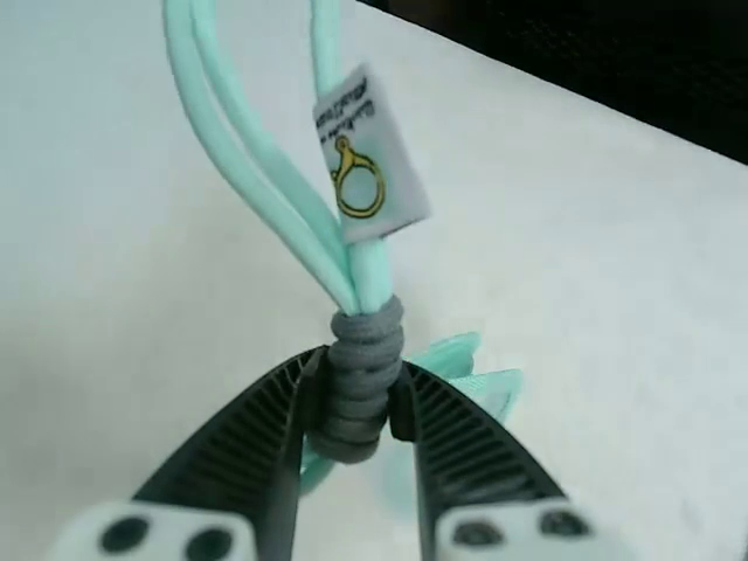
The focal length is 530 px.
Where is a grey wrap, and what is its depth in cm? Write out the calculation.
Pixel: (357, 374)
Endpoints: (345, 463), (372, 315)
Size in pixels = sqrt((372 - 345)^2 + (463 - 315)^2) = 150 px
Real size ≈ 3.7 cm
Distance from the camera = focal length * real size / size in pixels = 530 * 3.7 / 150 = 13.1 cm
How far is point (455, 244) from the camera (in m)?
0.347
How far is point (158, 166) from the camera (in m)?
0.362
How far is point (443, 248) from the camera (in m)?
0.346
